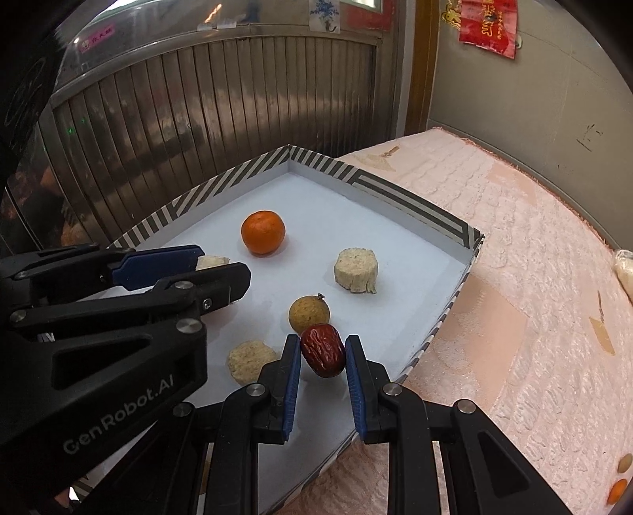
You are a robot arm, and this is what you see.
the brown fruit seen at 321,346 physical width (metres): 0.019
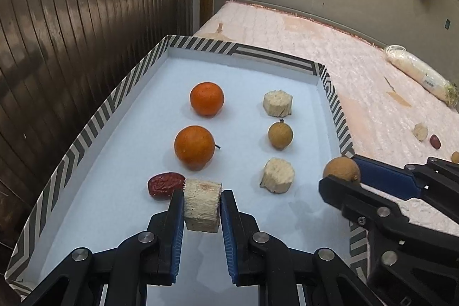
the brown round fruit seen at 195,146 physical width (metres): 0.031
